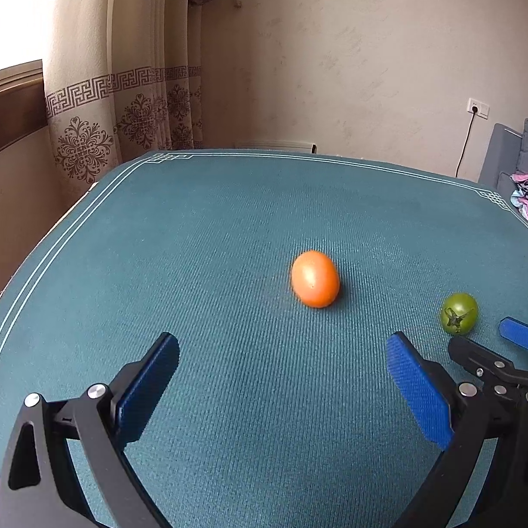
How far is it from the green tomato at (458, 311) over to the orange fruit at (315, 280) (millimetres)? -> ~116 millimetres
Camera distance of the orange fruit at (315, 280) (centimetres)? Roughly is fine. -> ~18 centimetres
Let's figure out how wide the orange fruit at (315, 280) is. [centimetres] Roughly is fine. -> ~3 centimetres
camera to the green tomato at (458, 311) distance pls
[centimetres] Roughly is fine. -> ~17 centimetres
